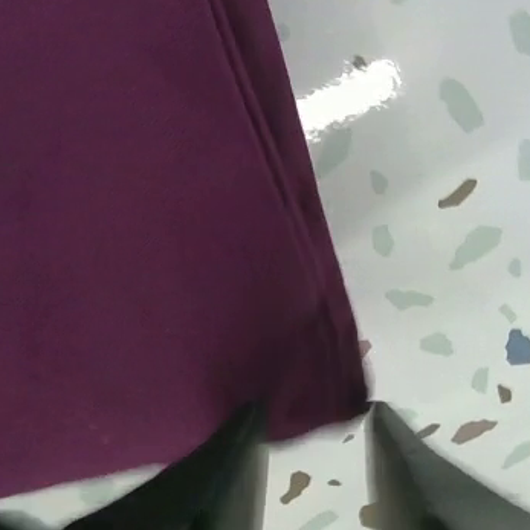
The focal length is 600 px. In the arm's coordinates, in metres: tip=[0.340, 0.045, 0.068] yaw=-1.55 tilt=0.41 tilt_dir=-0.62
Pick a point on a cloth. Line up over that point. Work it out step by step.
Cloth: at (80, 258)
Where the gripper would land: (275, 316)
Offset right in the picture ~ -0.054 m
Offset up in the picture ~ 0.025 m
Picture right, in the arm's axes = (cos(yaw), sin(yaw)) = (cos(-1.55), sin(-1.55)) = (0.021, -1.000)
Picture up, in the arm's axes = (-sin(yaw), cos(yaw)) = (1.000, 0.021)
Move = offset right * picture right + offset up * picture up = -0.054 * (0.021, -1.000) + 0.025 * (1.000, 0.021) = (0.024, 0.055) m
Goal = tip + move = (0.340, 0.045) + (0.024, 0.055) = (0.364, 0.100) m
Distance to move = sqrt(0.024**2 + 0.055**2) = 0.060 m
Already lined up (within 0.02 m)? 0.060 >= 0.02, so no
